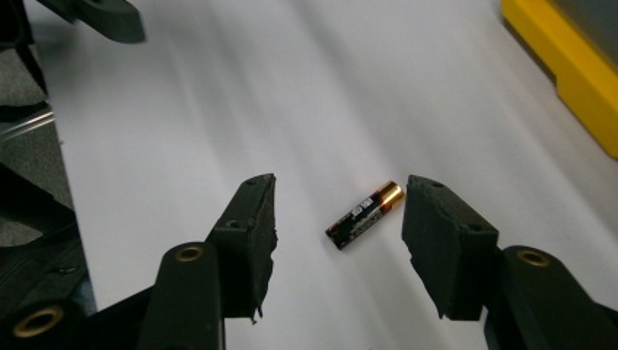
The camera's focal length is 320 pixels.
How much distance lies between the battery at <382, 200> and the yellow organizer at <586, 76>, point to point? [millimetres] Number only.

138

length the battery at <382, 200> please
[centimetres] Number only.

4.8

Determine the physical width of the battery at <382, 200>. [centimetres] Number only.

1.3

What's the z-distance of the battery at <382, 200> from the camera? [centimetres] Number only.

17.7

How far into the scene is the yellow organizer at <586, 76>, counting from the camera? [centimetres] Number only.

18.0

